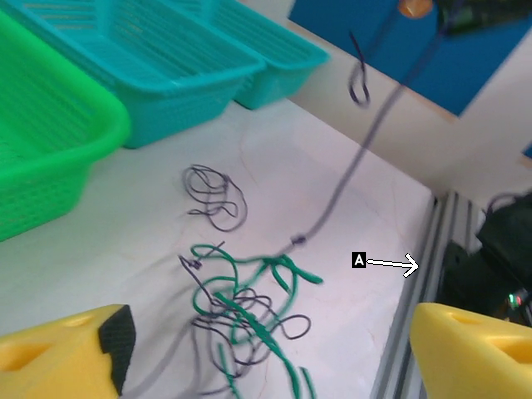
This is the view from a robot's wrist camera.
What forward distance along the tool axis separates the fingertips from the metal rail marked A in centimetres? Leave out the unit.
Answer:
28.3
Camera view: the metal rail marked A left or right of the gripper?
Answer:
right
